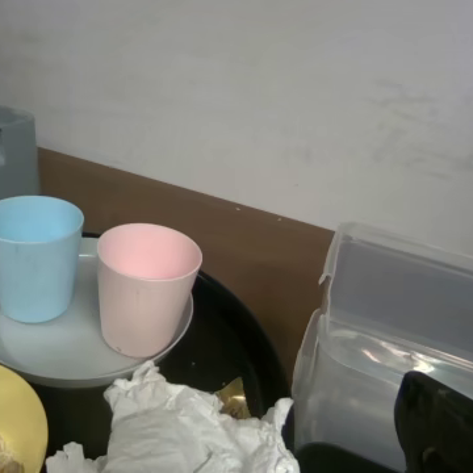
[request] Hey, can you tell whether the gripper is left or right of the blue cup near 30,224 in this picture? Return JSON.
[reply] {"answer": "right"}
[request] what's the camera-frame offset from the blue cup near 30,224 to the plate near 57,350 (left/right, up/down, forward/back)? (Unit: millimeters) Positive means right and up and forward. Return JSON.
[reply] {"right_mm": 29, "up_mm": -98, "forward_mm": -24}
